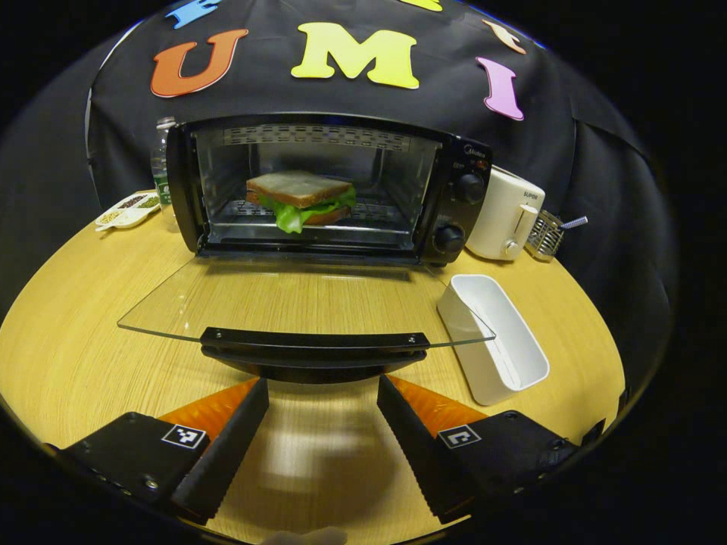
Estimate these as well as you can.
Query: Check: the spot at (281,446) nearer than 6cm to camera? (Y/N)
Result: N
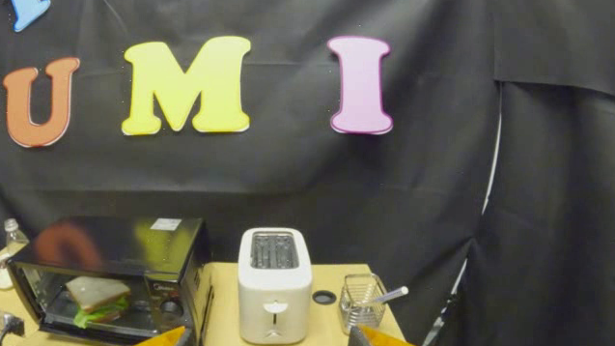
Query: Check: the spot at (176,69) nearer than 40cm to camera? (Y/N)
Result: N
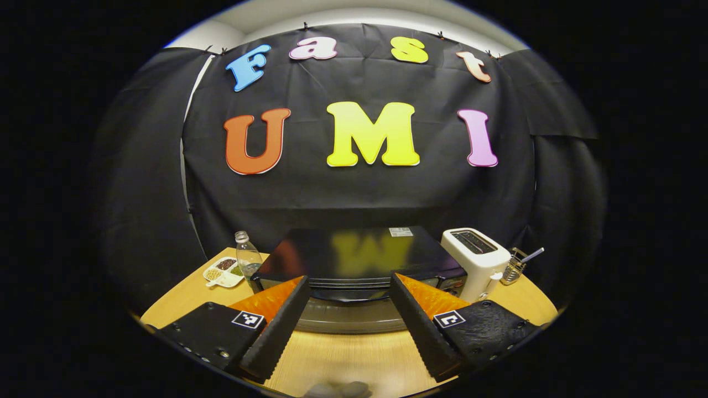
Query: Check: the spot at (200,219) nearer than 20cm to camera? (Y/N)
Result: N
